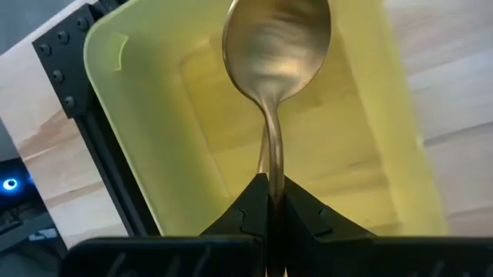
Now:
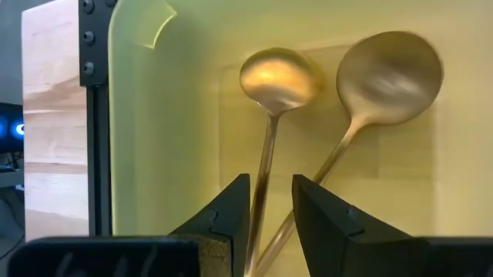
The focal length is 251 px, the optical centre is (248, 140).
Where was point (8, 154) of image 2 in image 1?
[7, 213]
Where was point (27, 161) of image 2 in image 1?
[45, 198]
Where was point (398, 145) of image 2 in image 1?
[326, 75]
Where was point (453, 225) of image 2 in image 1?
[378, 118]
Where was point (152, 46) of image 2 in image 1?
[119, 68]
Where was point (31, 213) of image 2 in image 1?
[69, 238]
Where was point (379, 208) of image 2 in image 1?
[328, 125]
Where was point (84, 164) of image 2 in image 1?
[97, 180]
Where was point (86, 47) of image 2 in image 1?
[59, 85]
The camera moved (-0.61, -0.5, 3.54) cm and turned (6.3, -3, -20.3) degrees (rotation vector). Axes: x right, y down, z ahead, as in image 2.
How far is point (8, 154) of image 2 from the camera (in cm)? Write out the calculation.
Same point in image 1: (7, 213)
Lens distortion: small
With the camera's turn undone = (7, 213) rotated by (-6.3, 3, 20.3) degrees = (12, 154)
Parallax in x = 12 − 8 = 4 px, too small to triangulate
Depth ≈ 134.8 cm
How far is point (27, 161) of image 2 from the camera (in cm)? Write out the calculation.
Same point in image 1: (45, 198)
Lens distortion: small
With the camera's turn undone = (45, 198) rotated by (-6.3, 3, 20.3) degrees = (51, 153)
Parallax in x = 51 − 27 = 24 px
Pixels from centre = 51 − 248 = -197 px
Depth = (focal length × move right − pixels from centre × move ahead) / parallax = (251 × (-0.61) − (-197) × 3.54) / 24 = (-153.11 − (-697.38)) / 24 = 544.27 / 24 = 22.7 cm
